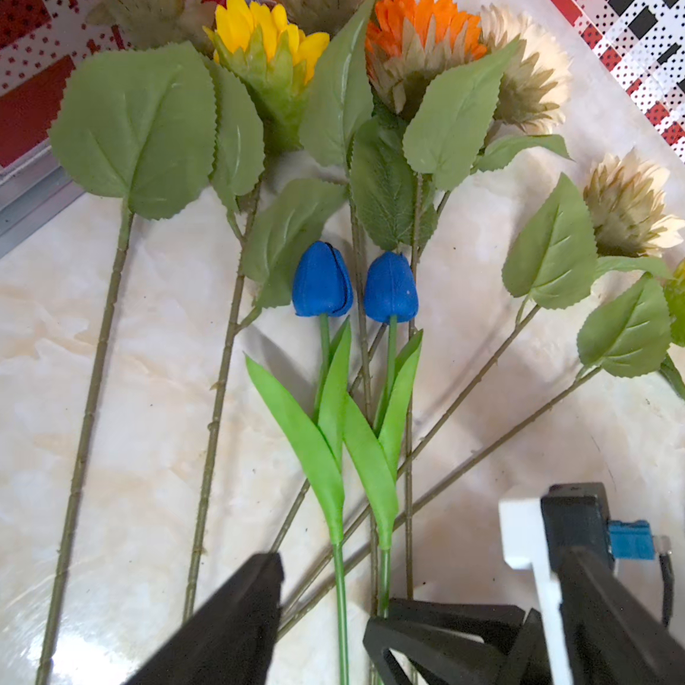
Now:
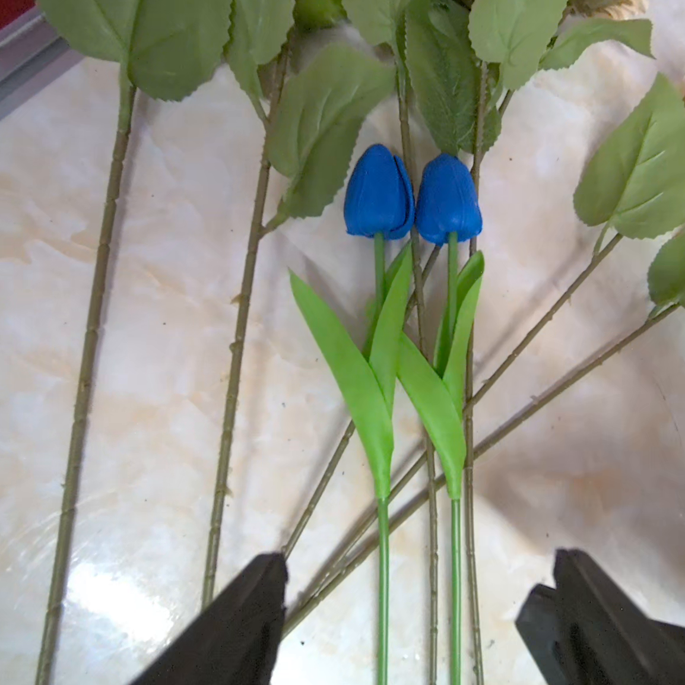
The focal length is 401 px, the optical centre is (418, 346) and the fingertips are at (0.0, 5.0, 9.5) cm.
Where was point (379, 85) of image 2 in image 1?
[334, 198]
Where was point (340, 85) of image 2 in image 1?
[302, 205]
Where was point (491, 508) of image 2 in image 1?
[435, 557]
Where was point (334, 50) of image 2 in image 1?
[298, 178]
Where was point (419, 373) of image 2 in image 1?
[359, 435]
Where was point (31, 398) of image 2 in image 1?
[33, 475]
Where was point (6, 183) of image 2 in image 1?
[22, 294]
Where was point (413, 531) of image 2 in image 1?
[357, 583]
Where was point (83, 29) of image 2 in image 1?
[93, 175]
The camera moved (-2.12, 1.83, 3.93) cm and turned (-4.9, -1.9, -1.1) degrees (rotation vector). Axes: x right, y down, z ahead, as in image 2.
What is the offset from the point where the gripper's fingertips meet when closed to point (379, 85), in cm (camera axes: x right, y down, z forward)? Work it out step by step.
Same point in image 1: (334, 198)
Lens distortion: small
Corrected for the turn = (334, 198) rotated by (4.9, 1.9, 1.1) degrees = (348, 157)
Parallax in y = 157 − 85 = 72 px
Pixels from centre = 157 − 346 = -189 px
Depth = (focal length × move down − pixels from centre × move ahead) ÷ parallax = (401 × 1.83 − (-189) × 3.93) ÷ 72 = (733.83 − (-742.77)) ÷ 72 = 1476.6 ÷ 72 = 20.5 cm
Right of the camera ≈ -2.0 cm
Down from the camera ≈ -12.5 cm
Offset = (right, down, depth) − fingertips = (-2.0, -12.5, 20.5) − (0.0, 5.0, 9.5) = (-2.0, -17.5, 11.0) cm
Would the fingertips close on that exact spot? no
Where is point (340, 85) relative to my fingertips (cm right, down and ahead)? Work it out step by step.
Same point in image 1: (302, 205)
Lens distortion: small
Corrected for the turn = (302, 205) rotated by (4.9, 1.9, 1.1) degrees = (316, 164)
Parallax in y = 164 − 85 = 79 px
Pixels from centre = 164 − 346 = -182 px
Depth = (focal length × move down − pixels from centre × move ahead) ÷ parallax = (401 × 1.83 − (-182) × 3.93) ÷ 79 = (733.83 − (-715.26)) ÷ 79 = 1449.09 ÷ 79 = 18.3 cm
Right of the camera ≈ -3.6 cm
Down from the camera ≈ -11.2 cm
Offset = (right, down, depth) − fingertips = (-3.6, -11.2, 18.3) − (0.0, 5.0, 9.5) = (-3.6, -16.2, 8.8) cm
Would the fingertips close on that exact spot? no
